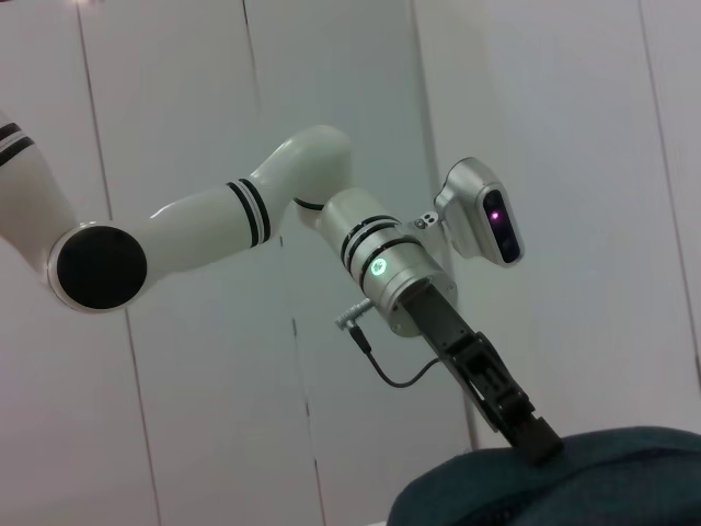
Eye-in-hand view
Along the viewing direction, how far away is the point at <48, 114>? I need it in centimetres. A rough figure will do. About 138 cm from the camera.
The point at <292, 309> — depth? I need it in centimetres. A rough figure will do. 139 cm, roughly.
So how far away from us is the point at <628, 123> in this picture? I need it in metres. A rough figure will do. Its depth is about 0.74 m.
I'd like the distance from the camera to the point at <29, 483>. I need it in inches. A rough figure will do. About 55 in from the camera.
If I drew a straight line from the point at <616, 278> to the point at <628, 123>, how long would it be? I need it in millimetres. 190 mm
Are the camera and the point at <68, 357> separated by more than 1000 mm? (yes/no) Yes.
